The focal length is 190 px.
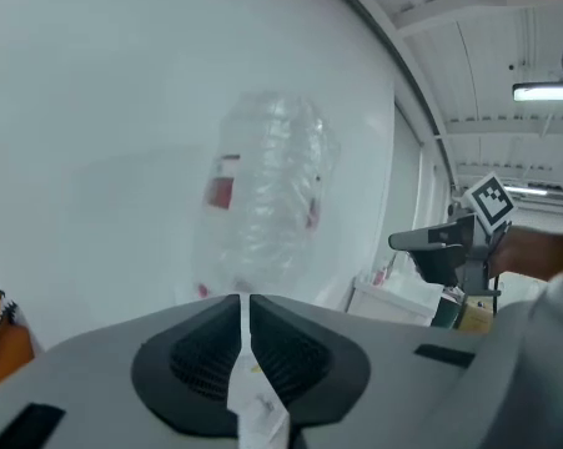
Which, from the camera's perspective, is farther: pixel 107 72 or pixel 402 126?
pixel 402 126

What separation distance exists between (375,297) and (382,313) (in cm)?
10.2

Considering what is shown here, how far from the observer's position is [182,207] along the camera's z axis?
495 millimetres

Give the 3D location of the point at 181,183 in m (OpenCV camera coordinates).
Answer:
(-0.285, -0.114, 0.481)

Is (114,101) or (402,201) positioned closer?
(114,101)

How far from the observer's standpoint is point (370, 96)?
101.0cm

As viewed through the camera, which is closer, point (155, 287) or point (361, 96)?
point (155, 287)

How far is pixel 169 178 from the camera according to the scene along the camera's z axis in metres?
0.456

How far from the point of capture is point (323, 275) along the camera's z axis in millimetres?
931

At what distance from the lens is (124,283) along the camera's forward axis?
422 millimetres

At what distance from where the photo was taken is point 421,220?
221.8cm

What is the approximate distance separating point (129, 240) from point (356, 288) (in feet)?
3.806

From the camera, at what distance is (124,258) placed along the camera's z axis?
41.6cm

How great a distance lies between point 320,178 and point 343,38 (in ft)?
3.829

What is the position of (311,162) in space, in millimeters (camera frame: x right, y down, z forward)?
(54, -106, 318)

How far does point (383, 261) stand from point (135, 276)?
4.236 feet

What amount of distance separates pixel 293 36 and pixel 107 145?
876 mm

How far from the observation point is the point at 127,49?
28.7 centimetres

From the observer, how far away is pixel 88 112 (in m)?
0.279

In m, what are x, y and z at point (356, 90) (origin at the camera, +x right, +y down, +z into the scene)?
(0.459, -0.747, 0.913)

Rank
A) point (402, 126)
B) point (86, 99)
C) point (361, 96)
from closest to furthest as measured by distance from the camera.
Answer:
point (86, 99), point (361, 96), point (402, 126)

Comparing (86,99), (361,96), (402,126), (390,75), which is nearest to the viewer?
(86,99)

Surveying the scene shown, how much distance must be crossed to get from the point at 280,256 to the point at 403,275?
177.2 cm
